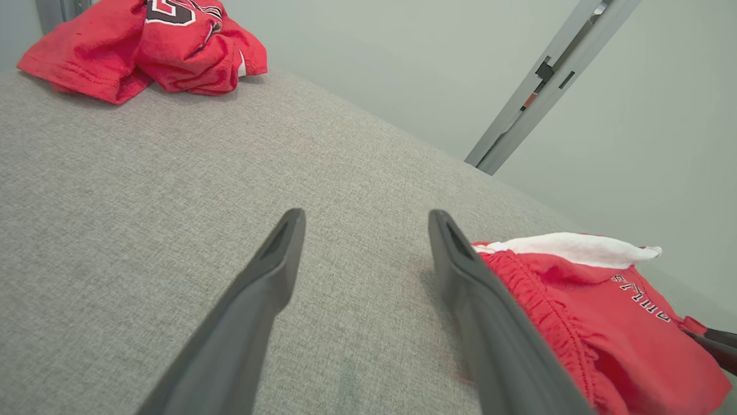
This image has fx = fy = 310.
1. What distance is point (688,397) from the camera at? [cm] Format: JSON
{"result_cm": 19.7}
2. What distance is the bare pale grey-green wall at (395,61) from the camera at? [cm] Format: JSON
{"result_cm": 61.5}
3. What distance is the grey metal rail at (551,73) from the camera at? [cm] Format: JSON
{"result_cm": 57.6}
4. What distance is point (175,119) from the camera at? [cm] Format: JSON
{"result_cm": 23.6}
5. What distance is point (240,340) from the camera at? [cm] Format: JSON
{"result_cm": 6.2}
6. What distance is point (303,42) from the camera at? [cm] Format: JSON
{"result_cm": 63.1}
